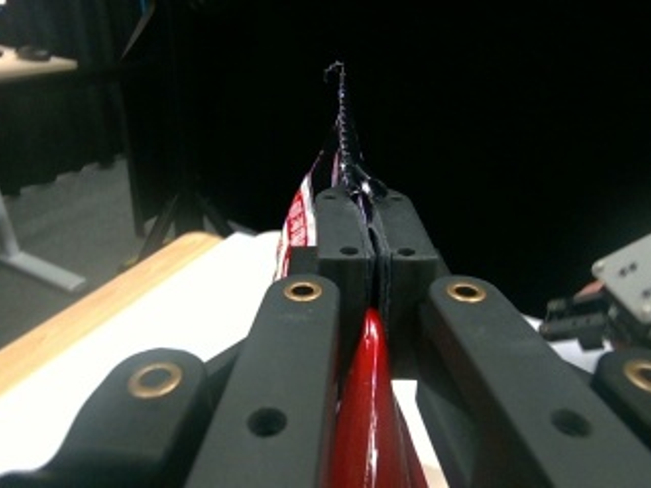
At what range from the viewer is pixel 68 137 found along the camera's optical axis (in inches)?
88.81

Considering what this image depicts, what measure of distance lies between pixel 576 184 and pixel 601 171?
5.9 cm

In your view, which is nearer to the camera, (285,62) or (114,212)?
(285,62)

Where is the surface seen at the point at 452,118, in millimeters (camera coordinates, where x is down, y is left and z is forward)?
(-328, -333, 1150)

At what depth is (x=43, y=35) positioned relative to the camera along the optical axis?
2079mm

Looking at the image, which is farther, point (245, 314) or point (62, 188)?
point (62, 188)

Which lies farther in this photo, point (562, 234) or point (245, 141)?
point (245, 141)

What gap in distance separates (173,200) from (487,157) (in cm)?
102.3

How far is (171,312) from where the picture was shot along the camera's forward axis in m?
0.470

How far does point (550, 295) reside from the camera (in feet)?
4.001

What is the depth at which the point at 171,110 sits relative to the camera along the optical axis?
4.508ft

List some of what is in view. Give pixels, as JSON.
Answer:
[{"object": "bag", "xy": [367, 405]}]

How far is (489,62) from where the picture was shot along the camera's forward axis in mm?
1057

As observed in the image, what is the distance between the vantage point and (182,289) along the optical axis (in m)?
0.505

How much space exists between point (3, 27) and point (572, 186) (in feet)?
7.642

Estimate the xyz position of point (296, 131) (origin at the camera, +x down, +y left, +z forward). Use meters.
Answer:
(-0.364, 0.094, 1.426)

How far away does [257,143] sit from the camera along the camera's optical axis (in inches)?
59.45

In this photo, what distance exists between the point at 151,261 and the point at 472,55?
0.907 m
